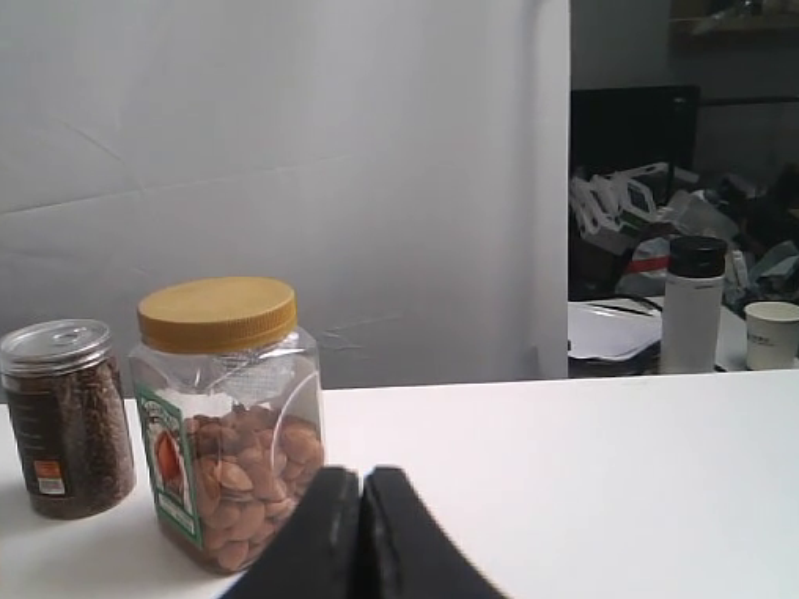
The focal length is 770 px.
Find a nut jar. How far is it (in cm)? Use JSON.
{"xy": [222, 362], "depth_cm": 44.1}
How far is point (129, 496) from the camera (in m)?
0.57
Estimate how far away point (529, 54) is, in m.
0.83
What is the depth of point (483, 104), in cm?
85.6
